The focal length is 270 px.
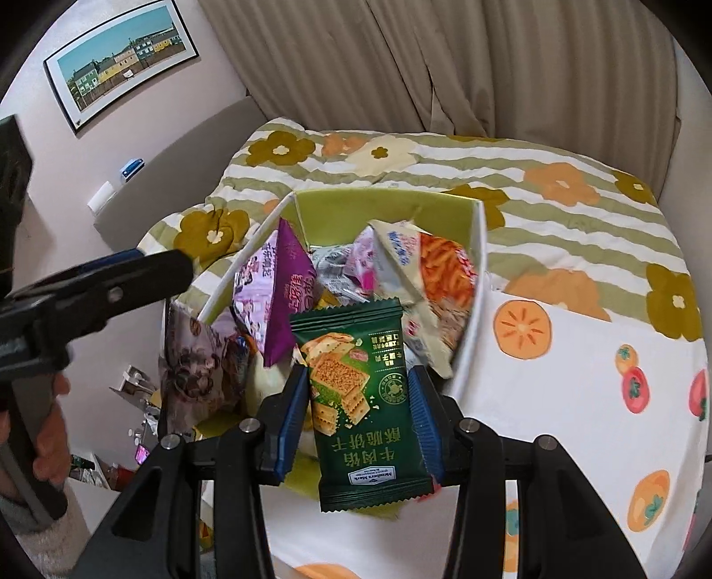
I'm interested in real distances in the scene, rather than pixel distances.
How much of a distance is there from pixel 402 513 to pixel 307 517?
103mm

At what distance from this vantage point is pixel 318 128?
1296 mm

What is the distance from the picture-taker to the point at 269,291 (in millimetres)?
234

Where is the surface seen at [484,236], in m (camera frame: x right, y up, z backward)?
(0.120, 0.064, -0.232)

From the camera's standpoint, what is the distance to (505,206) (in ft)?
2.170

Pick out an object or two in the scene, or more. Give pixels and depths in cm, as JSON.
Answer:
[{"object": "dark green cracker packet", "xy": [361, 401], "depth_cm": 11.0}, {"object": "purple packet", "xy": [285, 285], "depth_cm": 24.4}]

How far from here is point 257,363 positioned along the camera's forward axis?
248 millimetres

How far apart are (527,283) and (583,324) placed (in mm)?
275

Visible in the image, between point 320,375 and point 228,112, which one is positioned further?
point 228,112

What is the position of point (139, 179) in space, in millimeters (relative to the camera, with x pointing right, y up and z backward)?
(-894, 511, -765)

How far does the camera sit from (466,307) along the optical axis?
193 millimetres

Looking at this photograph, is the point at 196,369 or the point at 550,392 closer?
the point at 196,369

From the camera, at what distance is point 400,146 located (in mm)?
931

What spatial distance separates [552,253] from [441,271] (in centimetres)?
55.7

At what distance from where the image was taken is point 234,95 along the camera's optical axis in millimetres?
1070

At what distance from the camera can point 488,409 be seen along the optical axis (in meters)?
0.255

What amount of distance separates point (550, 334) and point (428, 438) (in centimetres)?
29.3
